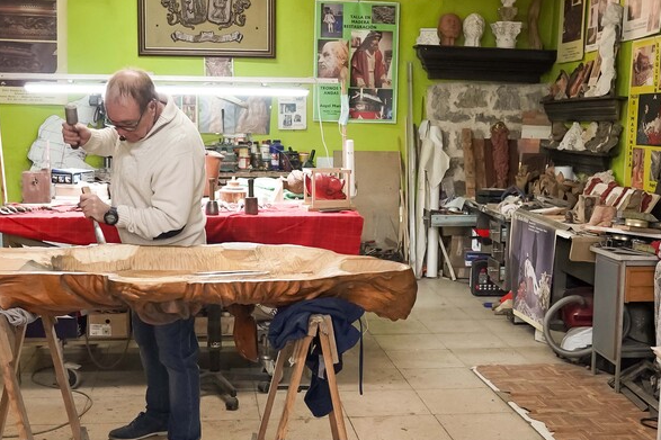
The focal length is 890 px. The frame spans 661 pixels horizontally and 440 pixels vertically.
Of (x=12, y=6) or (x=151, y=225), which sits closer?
(x=151, y=225)

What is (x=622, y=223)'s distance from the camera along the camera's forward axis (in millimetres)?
5515

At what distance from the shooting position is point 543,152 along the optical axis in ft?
26.1

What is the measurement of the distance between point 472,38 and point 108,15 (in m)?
3.20

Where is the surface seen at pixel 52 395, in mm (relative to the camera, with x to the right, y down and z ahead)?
(-1492, 944, 4785)

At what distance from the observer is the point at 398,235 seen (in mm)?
8067

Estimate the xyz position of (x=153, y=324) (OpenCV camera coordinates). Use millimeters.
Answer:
(-659, 392, 3329)

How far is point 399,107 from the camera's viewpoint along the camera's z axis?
27.0ft

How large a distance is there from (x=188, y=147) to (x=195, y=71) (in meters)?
4.39

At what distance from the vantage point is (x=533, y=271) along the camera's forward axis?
6.12 meters

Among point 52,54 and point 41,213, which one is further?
point 52,54

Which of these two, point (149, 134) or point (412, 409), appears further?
point (412, 409)

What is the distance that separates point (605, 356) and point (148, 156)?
2883mm

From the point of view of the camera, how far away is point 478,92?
321 inches

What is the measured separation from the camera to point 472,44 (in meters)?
7.98

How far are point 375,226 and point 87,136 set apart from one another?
4209mm

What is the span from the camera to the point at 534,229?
6.15 metres

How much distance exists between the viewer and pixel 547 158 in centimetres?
793

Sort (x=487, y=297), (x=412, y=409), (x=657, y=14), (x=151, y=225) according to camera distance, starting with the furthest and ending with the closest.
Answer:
(x=487, y=297), (x=657, y=14), (x=412, y=409), (x=151, y=225)

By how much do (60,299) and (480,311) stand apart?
4440 millimetres

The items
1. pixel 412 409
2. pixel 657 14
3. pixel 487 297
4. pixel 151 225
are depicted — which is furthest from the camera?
pixel 487 297

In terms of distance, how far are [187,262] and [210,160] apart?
2482 mm

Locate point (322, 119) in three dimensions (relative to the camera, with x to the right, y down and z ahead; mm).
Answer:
(-70, -918, 8199)
